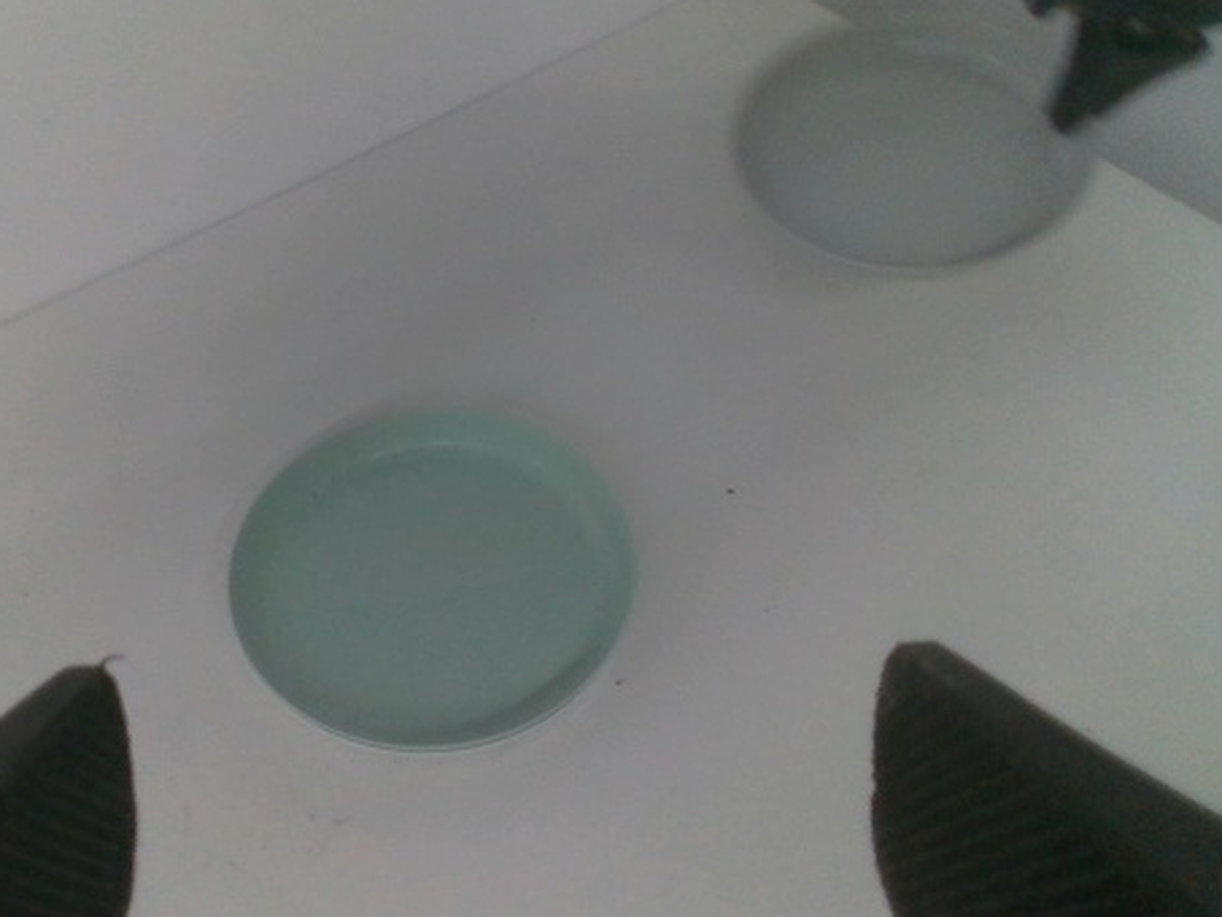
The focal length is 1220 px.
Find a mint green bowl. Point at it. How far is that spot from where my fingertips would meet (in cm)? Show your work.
Where the fingertips would meet: pixel (512, 731), depth ≈ 11.9 cm
Mint green bowl: pixel (435, 570), depth ≈ 57.2 cm
Ahead = object depth - fingertip depth = 57.2 - 11.9 = 45.3 cm
Right of the fingertips ≈ -2.2 cm
Down from the fingertips ≈ 3.4 cm
Total distance = √(ahead² + right² + down²) = √(45.3² + (-2.2)² + 3.4²) = 45.5 cm
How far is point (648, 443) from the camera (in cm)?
62.2
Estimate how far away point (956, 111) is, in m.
0.775
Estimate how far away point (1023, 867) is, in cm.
9.0
